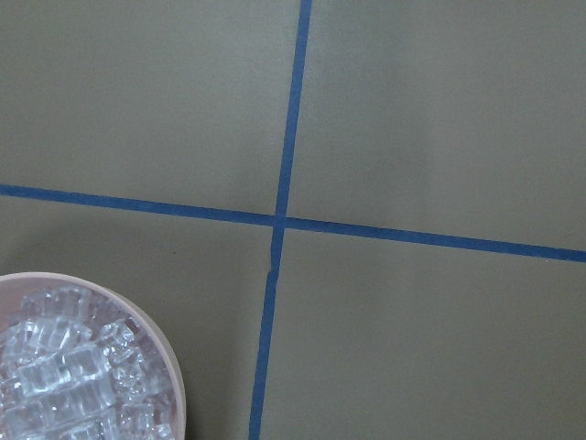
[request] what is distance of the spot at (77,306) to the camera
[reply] 0.317 m.
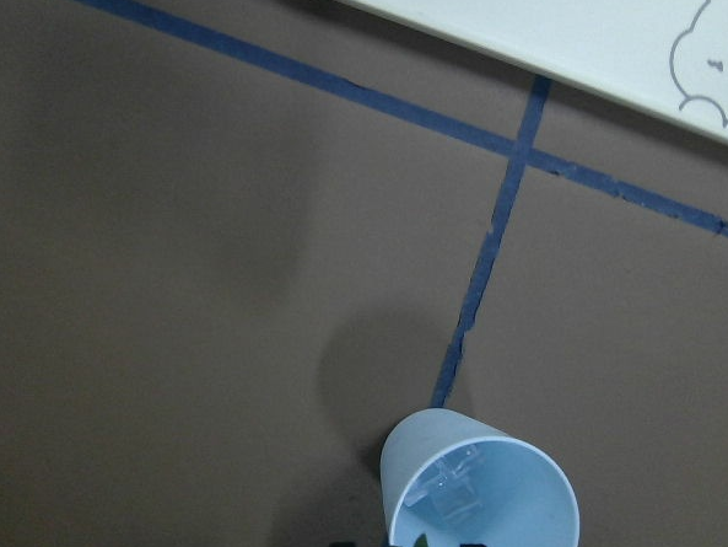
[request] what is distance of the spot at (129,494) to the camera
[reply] 0.285 m.
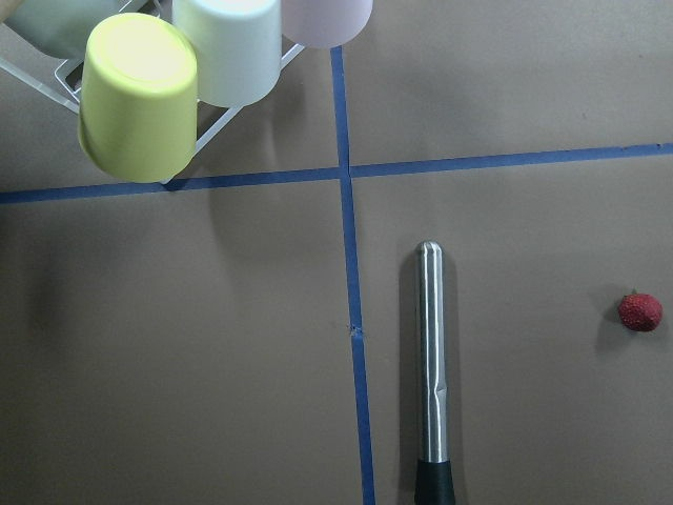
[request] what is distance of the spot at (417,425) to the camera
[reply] 0.398 m.
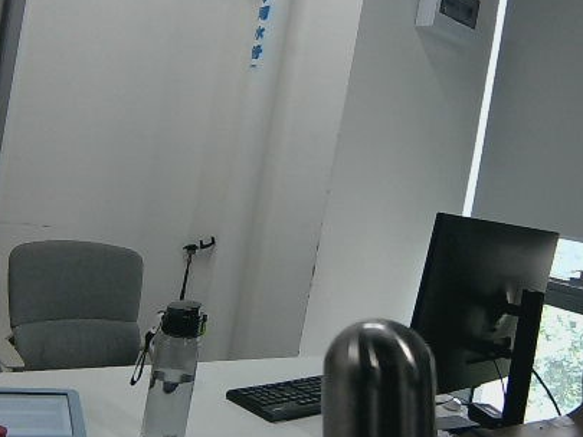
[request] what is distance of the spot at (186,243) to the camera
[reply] 2.946 m.
